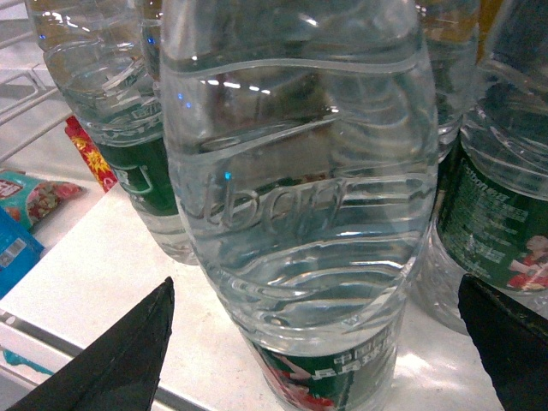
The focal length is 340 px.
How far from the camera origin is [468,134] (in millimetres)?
128

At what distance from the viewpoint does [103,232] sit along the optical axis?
0.312 meters

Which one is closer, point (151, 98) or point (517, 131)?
point (517, 131)

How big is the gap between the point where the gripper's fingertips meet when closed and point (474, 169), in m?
0.082

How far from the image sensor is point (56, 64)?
16.2 centimetres

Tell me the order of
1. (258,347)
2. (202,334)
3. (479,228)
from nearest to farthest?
(258,347), (479,228), (202,334)

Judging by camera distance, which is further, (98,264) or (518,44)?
(98,264)

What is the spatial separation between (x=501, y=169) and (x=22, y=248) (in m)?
0.698

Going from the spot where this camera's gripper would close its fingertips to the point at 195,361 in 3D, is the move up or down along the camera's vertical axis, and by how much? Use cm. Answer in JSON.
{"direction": "down", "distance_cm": 7.0}

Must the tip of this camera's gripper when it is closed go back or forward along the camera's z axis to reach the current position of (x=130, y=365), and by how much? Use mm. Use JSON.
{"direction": "back", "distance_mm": 25}

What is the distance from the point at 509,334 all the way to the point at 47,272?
32.5cm

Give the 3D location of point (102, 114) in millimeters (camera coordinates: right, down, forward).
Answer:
(-89, -50, 172)

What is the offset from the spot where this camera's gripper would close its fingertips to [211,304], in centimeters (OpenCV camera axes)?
(-5.7, 4.1, 14.0)

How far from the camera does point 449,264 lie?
0.170 meters

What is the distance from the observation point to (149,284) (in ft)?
0.860

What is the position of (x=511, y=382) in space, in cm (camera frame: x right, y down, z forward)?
(5.5, 4.0, 8.1)

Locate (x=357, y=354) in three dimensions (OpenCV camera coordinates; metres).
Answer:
(0.021, 0.039, 0.095)

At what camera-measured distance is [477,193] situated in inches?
5.27

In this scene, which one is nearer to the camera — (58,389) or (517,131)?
(58,389)

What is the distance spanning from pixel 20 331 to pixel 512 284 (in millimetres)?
319

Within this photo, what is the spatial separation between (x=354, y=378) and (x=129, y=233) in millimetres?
257

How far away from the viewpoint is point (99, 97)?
0.167 m

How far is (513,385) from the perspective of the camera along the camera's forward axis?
0.081m

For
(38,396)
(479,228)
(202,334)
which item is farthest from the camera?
(202,334)

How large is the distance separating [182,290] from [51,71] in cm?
15.9

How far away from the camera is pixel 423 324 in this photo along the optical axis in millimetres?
210

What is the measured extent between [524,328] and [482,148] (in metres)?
0.073
